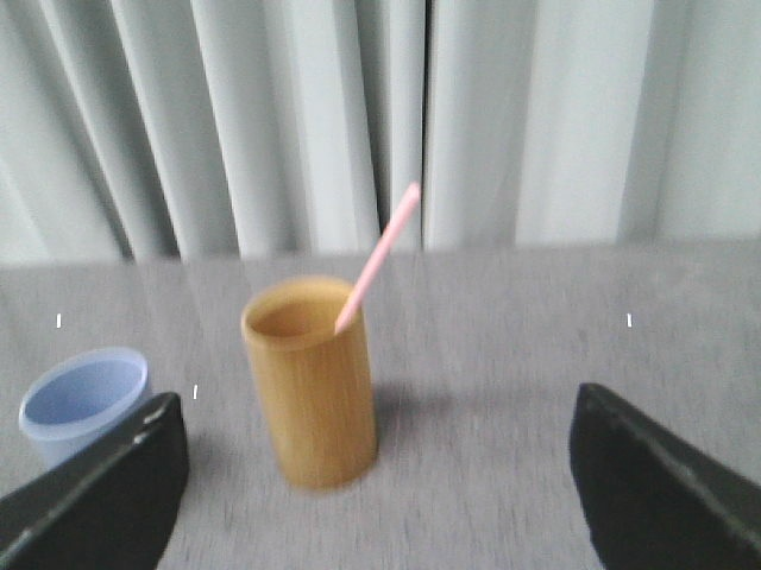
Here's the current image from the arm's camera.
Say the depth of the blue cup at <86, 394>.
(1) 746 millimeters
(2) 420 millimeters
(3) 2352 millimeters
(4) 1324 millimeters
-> (2)
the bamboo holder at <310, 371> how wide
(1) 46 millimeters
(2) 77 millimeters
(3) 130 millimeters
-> (2)
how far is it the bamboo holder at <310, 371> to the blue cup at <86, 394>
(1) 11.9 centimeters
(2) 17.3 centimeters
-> (2)
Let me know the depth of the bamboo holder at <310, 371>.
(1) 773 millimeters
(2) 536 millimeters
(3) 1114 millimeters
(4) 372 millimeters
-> (4)
